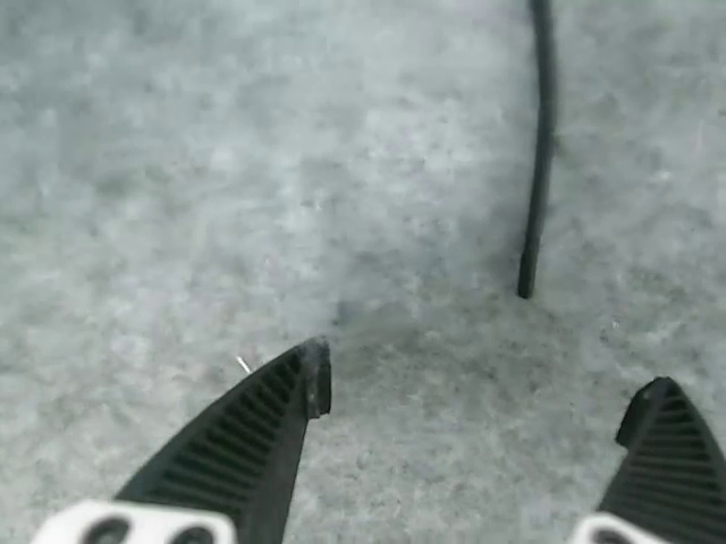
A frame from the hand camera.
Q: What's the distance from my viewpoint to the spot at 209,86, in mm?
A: 113 mm or so.
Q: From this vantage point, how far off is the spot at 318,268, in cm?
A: 12.3 cm, roughly.
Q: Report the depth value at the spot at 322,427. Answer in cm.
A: The camera is 13.1 cm from the spot at 322,427.
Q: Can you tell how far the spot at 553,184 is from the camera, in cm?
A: Close to 12.1 cm.
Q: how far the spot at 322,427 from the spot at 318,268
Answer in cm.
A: Roughly 4.2 cm in a straight line.
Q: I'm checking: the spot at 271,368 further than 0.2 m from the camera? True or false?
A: false
